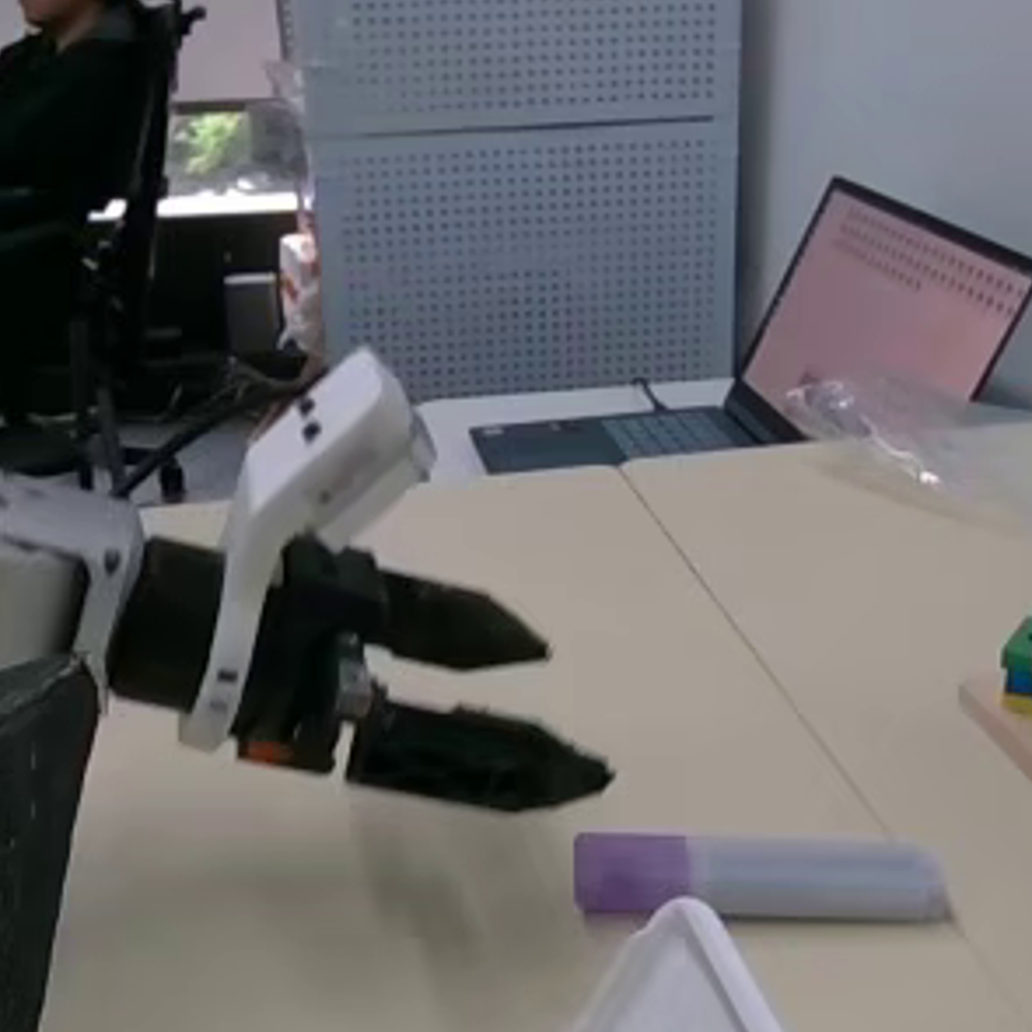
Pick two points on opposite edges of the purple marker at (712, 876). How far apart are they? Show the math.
Physical size: about 11.4 cm
Edges: (574, 872), (941, 885)
Size in the image = sqrt((941 - 574)^2 + (885 - 872)^2) = 367 px
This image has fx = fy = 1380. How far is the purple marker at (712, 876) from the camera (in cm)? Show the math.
Depth = focal length * physical size / size in the image = 1380 * 11.4 / 367 = 42.9 cm
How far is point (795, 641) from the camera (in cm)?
60.1
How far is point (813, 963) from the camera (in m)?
0.41
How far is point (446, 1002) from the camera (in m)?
0.40
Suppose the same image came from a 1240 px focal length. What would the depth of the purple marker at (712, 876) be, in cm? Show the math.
Depth = focal length * physical size / size in the image = 1240 * 11.4 / 367 = 38.5 cm
